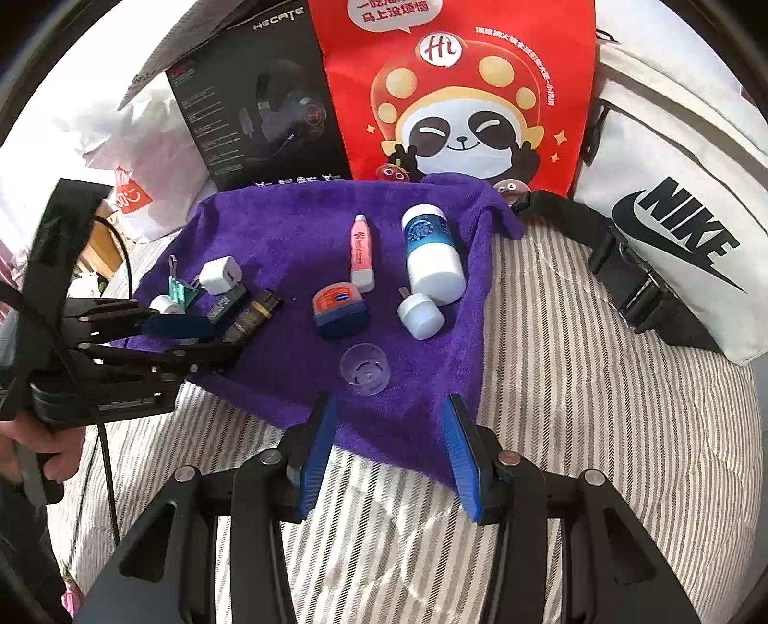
Query: The black headset box at 259,106 or the red panda bag at 461,95: which one is farther away from the camera?
Result: the black headset box
Query: What's the grasp width for the small white cap at 420,314?
Result: 1.2 in
Query: farther from camera: the orange-lidded tin at 341,311 or the pink tube at 363,251?
Result: the pink tube
